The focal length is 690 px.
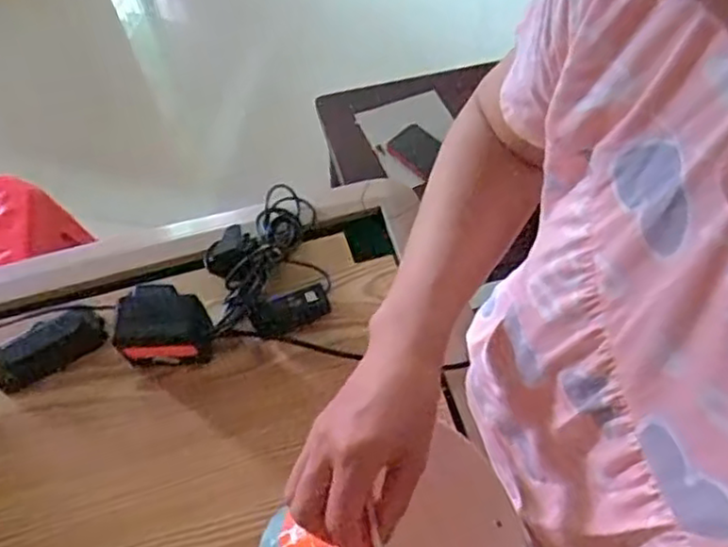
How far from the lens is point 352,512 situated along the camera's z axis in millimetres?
383

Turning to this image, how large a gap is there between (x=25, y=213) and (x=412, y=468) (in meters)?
0.779

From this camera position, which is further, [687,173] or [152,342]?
[152,342]

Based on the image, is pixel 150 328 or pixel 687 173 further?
pixel 150 328

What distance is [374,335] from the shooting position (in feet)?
1.436

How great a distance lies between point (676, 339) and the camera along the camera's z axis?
30.2cm

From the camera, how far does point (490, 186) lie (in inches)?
18.00

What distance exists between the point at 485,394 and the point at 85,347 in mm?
394

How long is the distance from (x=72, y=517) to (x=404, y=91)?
34.56 inches

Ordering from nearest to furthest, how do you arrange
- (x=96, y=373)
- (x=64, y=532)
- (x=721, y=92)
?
(x=721, y=92) < (x=64, y=532) < (x=96, y=373)

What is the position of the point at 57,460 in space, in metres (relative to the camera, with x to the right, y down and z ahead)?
(-0.280, 0.170, 0.623)

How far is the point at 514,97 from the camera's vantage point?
0.384 m

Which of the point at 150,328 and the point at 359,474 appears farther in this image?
the point at 150,328

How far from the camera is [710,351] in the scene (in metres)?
0.287

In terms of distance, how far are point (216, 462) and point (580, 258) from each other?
0.407 m

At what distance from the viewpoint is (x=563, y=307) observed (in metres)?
0.357

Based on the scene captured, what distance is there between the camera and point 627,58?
29.7 cm

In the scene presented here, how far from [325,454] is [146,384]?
0.329 m

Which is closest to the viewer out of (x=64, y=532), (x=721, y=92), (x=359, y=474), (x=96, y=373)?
(x=721, y=92)

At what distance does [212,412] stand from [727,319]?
1.562 ft

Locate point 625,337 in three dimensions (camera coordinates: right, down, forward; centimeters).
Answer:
(12.4, 3.0, 32.7)

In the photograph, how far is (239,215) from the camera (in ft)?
2.485

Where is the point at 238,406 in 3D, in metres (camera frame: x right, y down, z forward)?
(-0.118, 0.124, 0.642)
